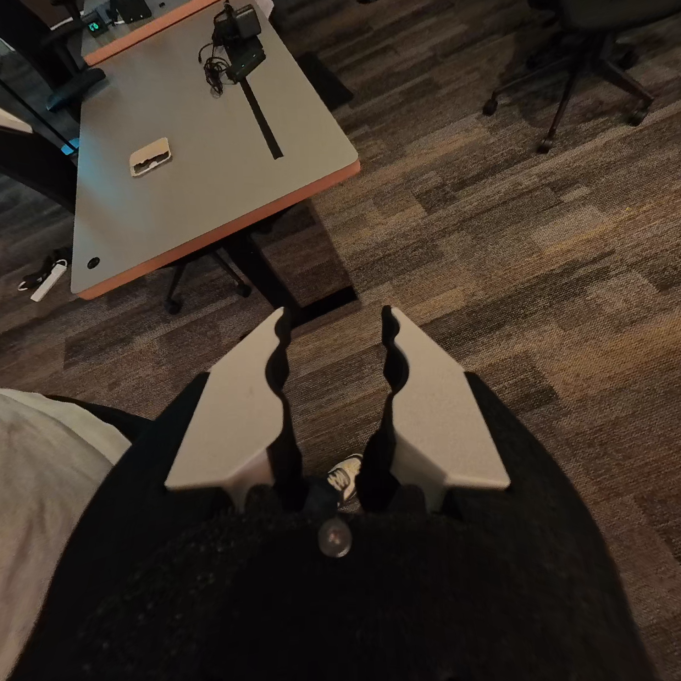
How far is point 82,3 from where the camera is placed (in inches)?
62.43

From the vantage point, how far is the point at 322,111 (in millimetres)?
744

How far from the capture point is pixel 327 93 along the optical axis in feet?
6.255

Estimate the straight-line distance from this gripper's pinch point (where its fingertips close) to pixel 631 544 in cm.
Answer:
118.6

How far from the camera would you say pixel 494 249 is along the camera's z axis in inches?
48.08

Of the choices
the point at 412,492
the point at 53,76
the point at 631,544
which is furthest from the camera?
the point at 53,76

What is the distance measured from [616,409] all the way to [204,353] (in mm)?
1593

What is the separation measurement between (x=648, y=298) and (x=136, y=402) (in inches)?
83.27

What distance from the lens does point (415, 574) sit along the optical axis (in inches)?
1.78

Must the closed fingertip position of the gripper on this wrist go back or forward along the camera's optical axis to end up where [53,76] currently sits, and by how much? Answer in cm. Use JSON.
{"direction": "forward", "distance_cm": 124.6}

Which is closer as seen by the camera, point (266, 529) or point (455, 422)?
point (266, 529)

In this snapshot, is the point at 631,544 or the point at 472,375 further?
the point at 631,544

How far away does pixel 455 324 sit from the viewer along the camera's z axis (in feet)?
3.734

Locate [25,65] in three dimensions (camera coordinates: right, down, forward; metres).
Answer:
(-3.768, -3.284, 3.416)

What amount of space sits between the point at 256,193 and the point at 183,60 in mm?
839

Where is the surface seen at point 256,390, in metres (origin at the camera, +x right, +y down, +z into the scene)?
(-0.025, 0.015, 0.086)

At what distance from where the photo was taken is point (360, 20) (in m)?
2.167

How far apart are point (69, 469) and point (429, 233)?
139.7 cm

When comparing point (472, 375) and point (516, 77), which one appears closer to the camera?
point (472, 375)

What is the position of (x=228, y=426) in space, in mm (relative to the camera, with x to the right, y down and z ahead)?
(-29, 22, 74)

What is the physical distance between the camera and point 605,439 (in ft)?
2.934

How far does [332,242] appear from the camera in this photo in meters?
1.429

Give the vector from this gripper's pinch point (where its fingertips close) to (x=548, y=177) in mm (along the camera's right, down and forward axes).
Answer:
(943, -726, 1144)

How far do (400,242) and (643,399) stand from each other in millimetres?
1037

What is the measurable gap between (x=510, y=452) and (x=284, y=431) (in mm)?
55

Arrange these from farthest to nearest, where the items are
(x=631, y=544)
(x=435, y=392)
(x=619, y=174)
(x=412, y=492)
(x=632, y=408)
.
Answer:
(x=619, y=174)
(x=632, y=408)
(x=631, y=544)
(x=435, y=392)
(x=412, y=492)

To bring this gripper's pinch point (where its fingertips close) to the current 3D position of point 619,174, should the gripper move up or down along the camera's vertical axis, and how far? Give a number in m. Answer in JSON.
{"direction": "up", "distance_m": 0.696}
